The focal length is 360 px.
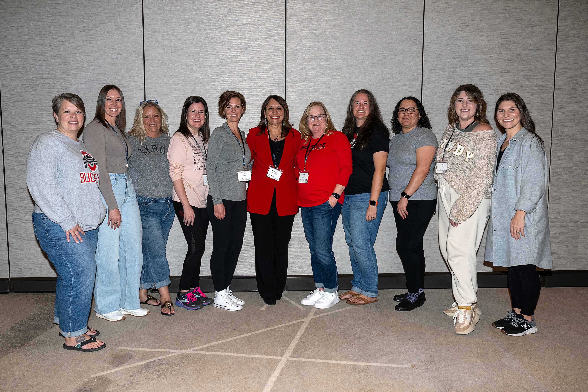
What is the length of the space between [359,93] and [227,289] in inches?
84.8

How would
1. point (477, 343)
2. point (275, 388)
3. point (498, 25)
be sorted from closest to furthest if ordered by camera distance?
point (275, 388), point (477, 343), point (498, 25)

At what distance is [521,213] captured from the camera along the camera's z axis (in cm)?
261

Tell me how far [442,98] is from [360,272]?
2.02 m

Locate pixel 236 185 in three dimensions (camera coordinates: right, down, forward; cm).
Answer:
(-49, -9, 310)

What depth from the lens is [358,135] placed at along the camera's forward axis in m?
3.20

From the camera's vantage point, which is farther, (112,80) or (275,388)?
(112,80)

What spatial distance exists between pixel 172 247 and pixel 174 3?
2.44 metres

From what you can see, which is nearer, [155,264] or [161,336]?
[161,336]

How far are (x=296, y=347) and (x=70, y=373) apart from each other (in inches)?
56.6

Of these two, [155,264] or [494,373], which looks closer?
[494,373]

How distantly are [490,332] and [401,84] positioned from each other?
245 centimetres

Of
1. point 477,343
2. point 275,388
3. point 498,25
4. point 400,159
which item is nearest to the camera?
point 275,388

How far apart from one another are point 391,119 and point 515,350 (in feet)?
7.52

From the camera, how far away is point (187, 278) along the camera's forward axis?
10.7ft

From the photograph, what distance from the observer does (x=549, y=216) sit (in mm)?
3896

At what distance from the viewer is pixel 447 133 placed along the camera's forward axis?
3000 millimetres

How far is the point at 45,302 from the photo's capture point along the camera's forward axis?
3434mm

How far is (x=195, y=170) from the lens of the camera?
10.1 feet

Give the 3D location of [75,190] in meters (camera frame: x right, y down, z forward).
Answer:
(-1.44, -0.04, 2.38)

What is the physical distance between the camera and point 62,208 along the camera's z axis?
89.8 inches

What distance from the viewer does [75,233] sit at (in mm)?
2350

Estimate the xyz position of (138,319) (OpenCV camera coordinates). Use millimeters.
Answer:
(-1299, 1037, 3010)
